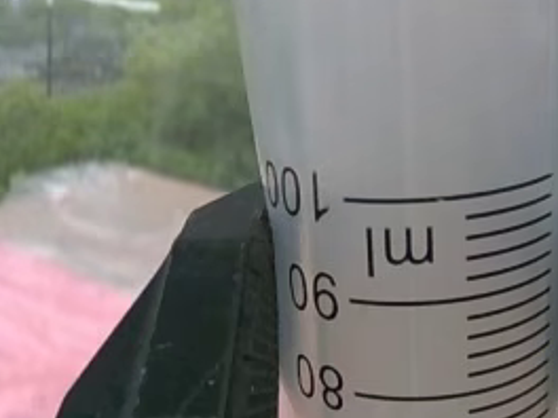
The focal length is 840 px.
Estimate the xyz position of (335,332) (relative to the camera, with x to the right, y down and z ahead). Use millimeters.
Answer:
(6, 12, 85)

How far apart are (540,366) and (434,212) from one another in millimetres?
23

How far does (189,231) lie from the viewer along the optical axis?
89 millimetres

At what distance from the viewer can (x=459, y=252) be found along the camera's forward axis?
78 mm

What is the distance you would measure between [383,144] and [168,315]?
25 millimetres

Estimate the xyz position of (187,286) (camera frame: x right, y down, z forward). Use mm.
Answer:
(-8, 7, 79)

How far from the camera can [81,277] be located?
451 mm

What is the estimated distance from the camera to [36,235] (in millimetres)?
487

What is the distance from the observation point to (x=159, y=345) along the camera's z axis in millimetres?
71

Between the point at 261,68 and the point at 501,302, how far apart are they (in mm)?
33

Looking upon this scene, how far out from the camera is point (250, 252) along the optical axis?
8.5 cm

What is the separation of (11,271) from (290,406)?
0.381m

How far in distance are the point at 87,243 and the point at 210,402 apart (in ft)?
1.418

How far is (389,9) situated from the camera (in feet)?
0.241

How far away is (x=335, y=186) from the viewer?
0.261 ft

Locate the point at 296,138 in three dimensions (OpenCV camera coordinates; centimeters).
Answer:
(0.2, -0.7, 8.1)

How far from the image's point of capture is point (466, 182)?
7.7 cm
